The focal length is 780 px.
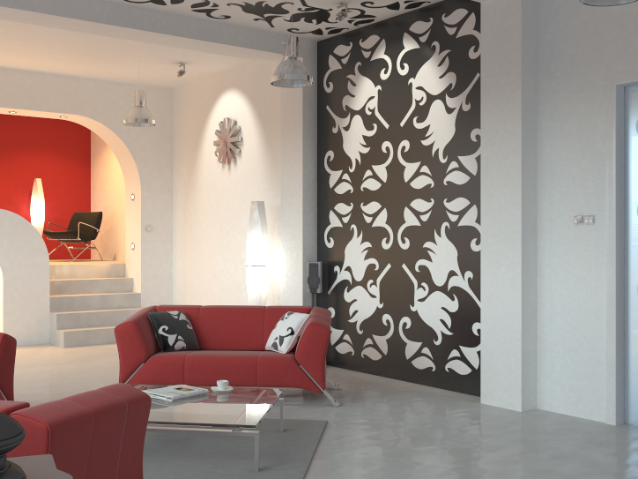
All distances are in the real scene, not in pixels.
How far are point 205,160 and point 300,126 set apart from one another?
92.1 inches

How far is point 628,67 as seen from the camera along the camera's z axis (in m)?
5.75

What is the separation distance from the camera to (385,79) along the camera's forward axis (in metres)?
7.70

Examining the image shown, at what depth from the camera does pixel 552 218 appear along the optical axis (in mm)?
6246

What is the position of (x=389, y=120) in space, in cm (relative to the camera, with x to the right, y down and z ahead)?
(68, -116, 766)

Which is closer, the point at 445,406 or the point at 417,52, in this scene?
the point at 445,406

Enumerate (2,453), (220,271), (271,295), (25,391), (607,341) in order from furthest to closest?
(220,271) → (271,295) → (25,391) → (607,341) → (2,453)

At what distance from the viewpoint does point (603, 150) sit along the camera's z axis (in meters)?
5.91

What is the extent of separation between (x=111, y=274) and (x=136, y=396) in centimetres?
787

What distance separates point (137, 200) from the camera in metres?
10.9

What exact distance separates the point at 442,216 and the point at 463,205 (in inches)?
10.0

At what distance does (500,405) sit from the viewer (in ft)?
21.0

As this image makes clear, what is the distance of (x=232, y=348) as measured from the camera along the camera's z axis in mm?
6932

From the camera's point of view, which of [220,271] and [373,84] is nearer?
[373,84]

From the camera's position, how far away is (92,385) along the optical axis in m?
7.09

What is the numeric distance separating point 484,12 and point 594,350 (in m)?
2.83

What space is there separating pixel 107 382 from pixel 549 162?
440 cm

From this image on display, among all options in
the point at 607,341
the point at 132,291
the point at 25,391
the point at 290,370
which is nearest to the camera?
the point at 607,341

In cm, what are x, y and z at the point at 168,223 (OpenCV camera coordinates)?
(-215, -23, 1106)

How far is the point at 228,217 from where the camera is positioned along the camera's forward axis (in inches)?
391

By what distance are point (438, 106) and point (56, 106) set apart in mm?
5360

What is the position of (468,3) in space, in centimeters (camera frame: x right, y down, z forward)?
(130, -205, 690)

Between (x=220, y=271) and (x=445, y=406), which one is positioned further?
(x=220, y=271)
